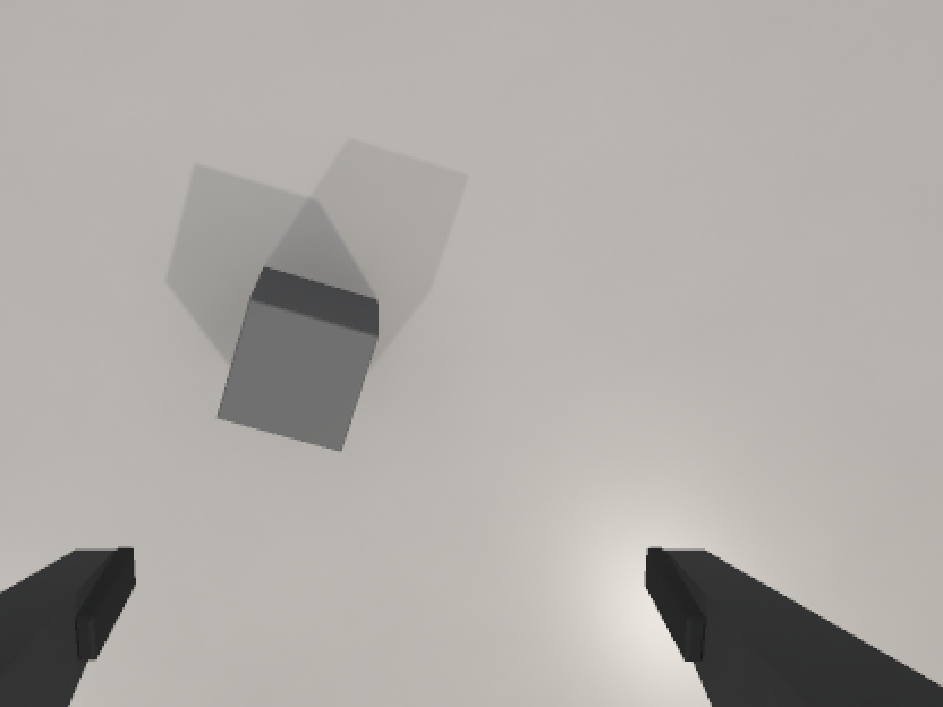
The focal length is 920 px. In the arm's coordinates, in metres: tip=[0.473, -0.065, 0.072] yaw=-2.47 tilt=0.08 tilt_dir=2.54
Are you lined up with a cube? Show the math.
Cube: pixel (300, 359)
Going straight down, the gripper lands at: (380, 331)
Offset right in the image ≈ -0.019 m
Offset up in the image ≈ 0.004 m
Image right, in the arm's axes = (cos(yaw), sin(yaw)) = (cos(-2.47), sin(-2.47)) = (-0.783, -0.622)
Image up, in the arm's axes = (-sin(yaw), cos(yaw)) = (0.622, -0.783)
Move = offset right × image right + offset up × image up = -0.019 × (-0.783, -0.622) + 0.004 × (0.622, -0.783) = (0.017, 0.009) m
Target = tip + move = (0.473, -0.065) + (0.017, 0.009) = (0.490, -0.056) m
Length of the move = √(0.017² + 0.009²) = 0.019 m
Lined up (within 0.02 m)? 0.019 < 0.02, so yes
